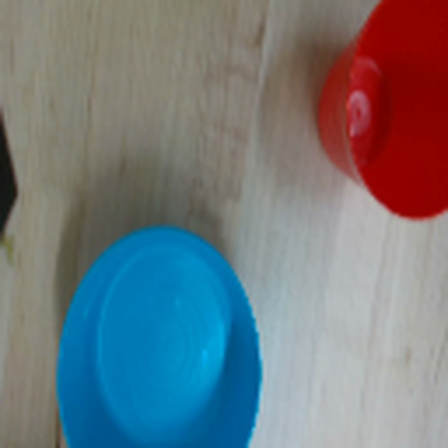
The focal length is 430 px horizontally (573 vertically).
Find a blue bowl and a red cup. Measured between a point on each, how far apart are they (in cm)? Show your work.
Blue bowl: pixel (162, 344), depth ≈ 28.8 cm
Red cup: pixel (393, 127), depth ≈ 28.3 cm
Gap in the image plane ≈ 18.5 cm
Depth gap = 28.8 - 28.3 = 0.5 cm
Total distance = √(gap in the image plane² + depth gap²) = √(18.5² + 0.5²) = 18.5 cm
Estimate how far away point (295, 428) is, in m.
0.301
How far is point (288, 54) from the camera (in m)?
0.282
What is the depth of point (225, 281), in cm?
28.0
